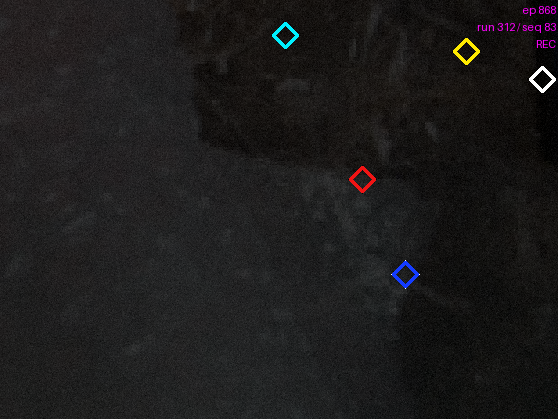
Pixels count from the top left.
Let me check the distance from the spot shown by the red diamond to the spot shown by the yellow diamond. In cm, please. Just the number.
8.7

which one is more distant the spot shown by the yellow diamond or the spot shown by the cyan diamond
spot shown by the yellow diamond

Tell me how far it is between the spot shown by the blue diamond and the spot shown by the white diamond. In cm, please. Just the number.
12.9

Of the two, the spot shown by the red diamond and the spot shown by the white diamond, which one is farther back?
spot shown by the white diamond

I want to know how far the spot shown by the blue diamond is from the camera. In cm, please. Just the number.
24.4

